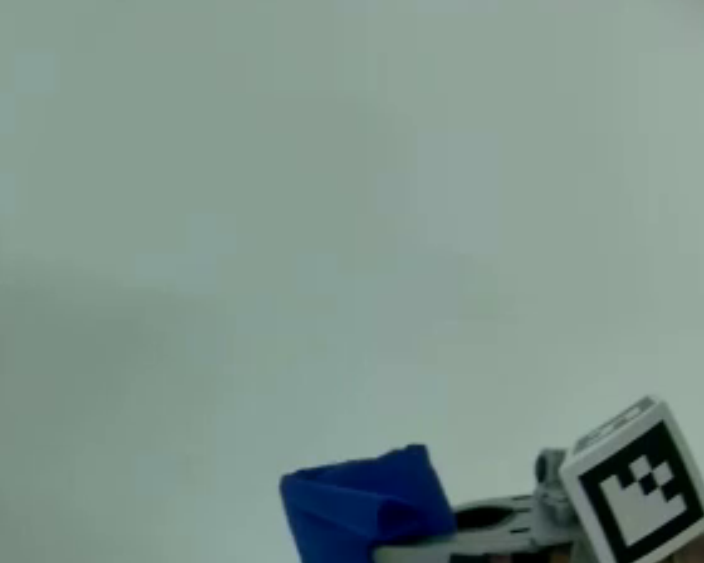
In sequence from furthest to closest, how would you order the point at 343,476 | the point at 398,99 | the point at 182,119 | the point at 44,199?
the point at 398,99
the point at 182,119
the point at 44,199
the point at 343,476

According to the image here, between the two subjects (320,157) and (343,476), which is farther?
(320,157)

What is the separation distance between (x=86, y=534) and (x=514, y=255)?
0.727 m

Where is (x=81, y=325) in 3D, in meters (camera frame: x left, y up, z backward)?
(0.335, -0.037, -0.403)

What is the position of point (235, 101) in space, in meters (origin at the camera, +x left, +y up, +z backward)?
(0.142, 0.257, -0.530)

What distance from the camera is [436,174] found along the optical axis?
1.981 feet

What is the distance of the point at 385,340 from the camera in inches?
21.31

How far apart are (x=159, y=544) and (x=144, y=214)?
1.494ft

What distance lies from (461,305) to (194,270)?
0.361m

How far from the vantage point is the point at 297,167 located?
1.778 feet

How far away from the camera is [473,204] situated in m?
0.603

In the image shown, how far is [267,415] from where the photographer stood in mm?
471

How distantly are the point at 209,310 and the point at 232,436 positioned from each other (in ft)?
0.554

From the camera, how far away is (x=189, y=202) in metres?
0.481

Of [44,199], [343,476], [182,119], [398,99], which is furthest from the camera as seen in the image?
[398,99]

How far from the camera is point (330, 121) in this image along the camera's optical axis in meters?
0.578

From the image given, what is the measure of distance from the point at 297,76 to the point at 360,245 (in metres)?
0.264

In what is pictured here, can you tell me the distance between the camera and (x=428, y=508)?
0.224 m

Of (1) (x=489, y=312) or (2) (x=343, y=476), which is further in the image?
(1) (x=489, y=312)

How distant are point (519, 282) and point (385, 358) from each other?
225 mm

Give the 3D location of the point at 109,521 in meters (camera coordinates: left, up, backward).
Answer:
(0.303, -0.311, -0.358)

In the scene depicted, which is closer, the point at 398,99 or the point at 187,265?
the point at 187,265

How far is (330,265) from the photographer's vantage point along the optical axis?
53.7 centimetres
